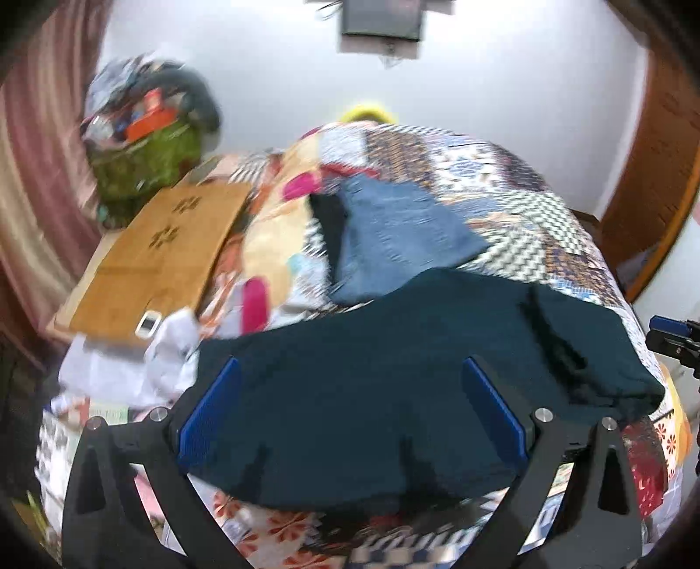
Question: 0.4 metres: is point <537, 400> farther than that from the camera?
Answer: No

Question: Find the dark teal pants. Give the pixel, then the depth in meters.
Answer: <420, 377>, 0.23 metres

